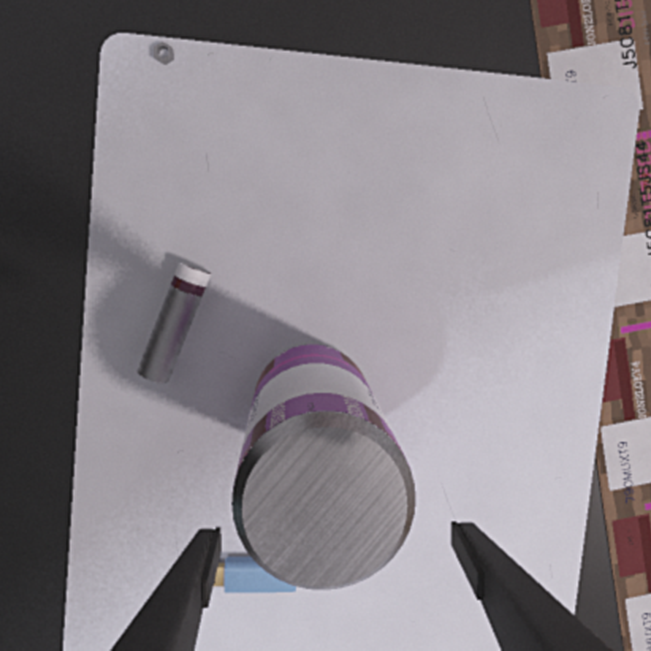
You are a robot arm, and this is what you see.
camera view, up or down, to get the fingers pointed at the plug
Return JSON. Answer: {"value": "down"}
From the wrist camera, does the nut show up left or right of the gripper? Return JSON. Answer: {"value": "left"}
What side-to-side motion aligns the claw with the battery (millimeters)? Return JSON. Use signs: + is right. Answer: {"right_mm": -77}
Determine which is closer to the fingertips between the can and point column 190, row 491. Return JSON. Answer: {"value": "can"}
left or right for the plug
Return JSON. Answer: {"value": "left"}
